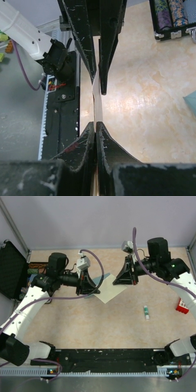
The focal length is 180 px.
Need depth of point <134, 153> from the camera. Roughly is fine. The depth is 18 inches.
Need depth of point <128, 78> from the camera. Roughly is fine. The depth is 22 inches.
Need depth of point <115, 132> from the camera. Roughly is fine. The depth is 20 inches.
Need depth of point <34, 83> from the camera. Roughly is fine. The depth is 27 inches.
